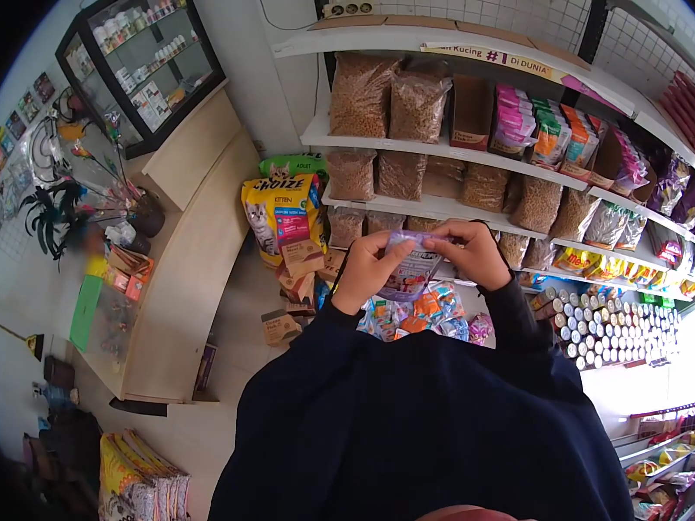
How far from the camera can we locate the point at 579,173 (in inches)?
19.69

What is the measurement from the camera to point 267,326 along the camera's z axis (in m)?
1.193

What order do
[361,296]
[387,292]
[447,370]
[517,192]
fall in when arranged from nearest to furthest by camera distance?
1. [447,370]
2. [361,296]
3. [387,292]
4. [517,192]

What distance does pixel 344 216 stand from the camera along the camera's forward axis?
1.056 metres

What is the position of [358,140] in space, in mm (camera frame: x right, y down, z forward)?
(24, -324, 677)

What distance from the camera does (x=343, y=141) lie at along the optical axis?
68.5 cm

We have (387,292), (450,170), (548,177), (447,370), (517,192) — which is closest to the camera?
(447,370)

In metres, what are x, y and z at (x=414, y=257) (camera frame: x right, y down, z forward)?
(0.090, -0.004, 0.356)

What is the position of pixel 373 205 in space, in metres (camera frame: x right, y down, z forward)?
(0.090, -0.196, 0.938)

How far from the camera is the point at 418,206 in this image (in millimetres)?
898

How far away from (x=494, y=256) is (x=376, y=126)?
1.546ft

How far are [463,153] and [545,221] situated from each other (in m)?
0.399

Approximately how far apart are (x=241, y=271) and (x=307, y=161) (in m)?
0.733

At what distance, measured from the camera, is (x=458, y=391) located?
227mm

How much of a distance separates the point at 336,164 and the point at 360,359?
2.225 ft

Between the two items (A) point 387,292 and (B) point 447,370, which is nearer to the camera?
(B) point 447,370

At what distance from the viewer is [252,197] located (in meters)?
1.196

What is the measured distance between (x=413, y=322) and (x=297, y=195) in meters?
0.804

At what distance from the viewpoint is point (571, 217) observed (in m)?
0.653

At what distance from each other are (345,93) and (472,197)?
55.3 centimetres

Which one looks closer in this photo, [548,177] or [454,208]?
[548,177]

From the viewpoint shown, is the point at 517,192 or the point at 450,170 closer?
the point at 517,192

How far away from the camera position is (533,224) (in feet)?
2.460
